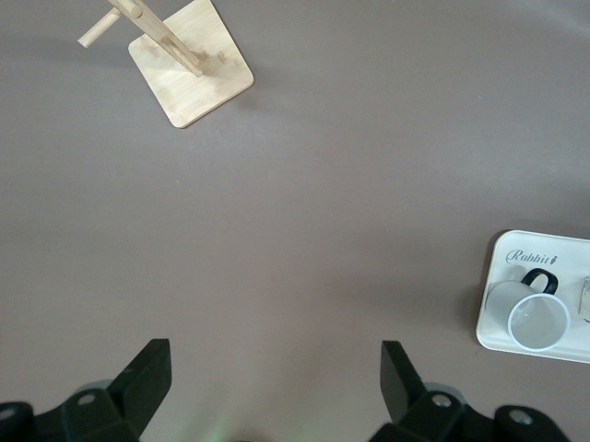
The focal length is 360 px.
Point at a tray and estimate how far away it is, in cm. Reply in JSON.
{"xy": [521, 250], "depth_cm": 62.1}
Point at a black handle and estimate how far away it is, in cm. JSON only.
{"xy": [551, 280], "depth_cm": 57.1}
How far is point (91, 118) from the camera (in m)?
0.622
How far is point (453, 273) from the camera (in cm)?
63.5
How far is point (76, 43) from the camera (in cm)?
60.6
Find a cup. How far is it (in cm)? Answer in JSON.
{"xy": [536, 319], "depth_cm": 59.7}
